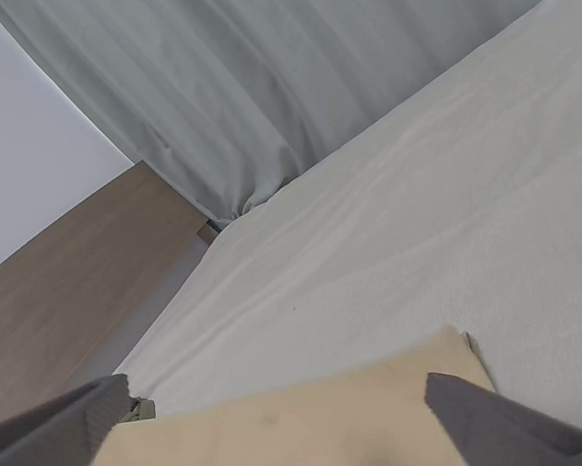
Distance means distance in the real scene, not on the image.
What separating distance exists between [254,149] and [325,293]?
0.86 meters

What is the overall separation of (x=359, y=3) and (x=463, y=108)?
1.650 feet

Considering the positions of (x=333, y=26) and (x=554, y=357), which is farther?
(x=333, y=26)

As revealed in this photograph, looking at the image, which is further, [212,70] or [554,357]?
[212,70]

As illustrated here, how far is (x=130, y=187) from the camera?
121.3 cm

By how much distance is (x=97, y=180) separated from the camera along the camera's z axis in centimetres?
118.3

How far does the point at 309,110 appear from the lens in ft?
3.30

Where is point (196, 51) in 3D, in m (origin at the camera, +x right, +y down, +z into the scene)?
(-0.315, -0.606, 0.976)

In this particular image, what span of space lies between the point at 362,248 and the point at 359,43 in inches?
27.99

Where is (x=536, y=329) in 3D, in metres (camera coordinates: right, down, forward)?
(0.143, 0.057, 0.163)

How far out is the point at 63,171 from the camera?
1093 millimetres

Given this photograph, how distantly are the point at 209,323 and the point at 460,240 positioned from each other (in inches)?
18.62

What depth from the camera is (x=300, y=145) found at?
108.9cm

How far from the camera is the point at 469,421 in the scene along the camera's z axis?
7.4 centimetres

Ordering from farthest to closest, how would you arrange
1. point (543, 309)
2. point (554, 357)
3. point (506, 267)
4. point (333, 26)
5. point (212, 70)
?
point (212, 70) > point (333, 26) > point (506, 267) > point (543, 309) > point (554, 357)

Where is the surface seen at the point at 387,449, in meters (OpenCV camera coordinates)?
(0.053, 0.118, 0.158)

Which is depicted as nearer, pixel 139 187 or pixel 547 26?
pixel 547 26

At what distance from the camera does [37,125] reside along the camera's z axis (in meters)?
1.08

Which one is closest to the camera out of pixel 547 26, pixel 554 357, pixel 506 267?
pixel 554 357

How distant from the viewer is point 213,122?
1.13 meters

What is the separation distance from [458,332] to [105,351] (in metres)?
1.03

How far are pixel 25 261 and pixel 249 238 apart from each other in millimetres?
724

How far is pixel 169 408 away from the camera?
439 mm
